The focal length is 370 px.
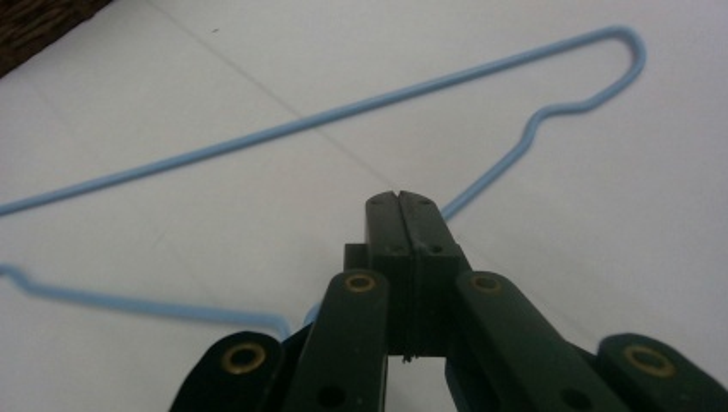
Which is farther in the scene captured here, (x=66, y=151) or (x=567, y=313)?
(x=66, y=151)

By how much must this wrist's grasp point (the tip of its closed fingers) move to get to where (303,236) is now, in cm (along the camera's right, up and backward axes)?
(-3.6, -0.5, -5.8)

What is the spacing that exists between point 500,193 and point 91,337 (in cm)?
19.2

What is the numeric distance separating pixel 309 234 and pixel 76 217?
0.12m

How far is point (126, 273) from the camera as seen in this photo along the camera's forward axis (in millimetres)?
173

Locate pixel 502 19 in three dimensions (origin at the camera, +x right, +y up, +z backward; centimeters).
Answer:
(7.9, 10.6, -21.0)

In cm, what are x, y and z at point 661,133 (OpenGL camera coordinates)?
(13.8, 3.4, -17.0)

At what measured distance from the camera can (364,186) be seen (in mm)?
177

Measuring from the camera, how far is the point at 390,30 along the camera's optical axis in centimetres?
21.7

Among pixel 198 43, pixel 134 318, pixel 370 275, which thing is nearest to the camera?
pixel 370 275

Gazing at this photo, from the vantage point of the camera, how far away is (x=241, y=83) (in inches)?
8.43

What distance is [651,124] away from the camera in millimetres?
172

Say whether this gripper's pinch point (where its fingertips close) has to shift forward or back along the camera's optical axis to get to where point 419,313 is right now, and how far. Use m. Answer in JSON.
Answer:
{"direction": "back", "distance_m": 0.038}

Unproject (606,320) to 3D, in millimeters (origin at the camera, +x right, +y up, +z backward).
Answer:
(93, -43, -141)

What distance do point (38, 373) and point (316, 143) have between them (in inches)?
6.24

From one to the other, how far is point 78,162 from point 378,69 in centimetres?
17.4

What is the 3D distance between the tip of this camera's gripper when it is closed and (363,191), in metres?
0.07

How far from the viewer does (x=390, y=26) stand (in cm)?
21.8

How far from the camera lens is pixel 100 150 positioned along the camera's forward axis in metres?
0.21

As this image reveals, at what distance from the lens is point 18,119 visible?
224 millimetres

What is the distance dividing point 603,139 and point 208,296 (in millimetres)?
194

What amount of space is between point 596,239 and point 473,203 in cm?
5.2

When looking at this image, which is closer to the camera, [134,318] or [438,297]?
[438,297]

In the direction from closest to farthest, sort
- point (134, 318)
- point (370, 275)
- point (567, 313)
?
point (370, 275) → point (567, 313) → point (134, 318)

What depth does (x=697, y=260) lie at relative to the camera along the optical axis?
14.6 centimetres

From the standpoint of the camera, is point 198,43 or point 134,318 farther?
point 198,43

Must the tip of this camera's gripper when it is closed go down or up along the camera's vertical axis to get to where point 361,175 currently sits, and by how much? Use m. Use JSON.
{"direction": "up", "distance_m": 0.023}
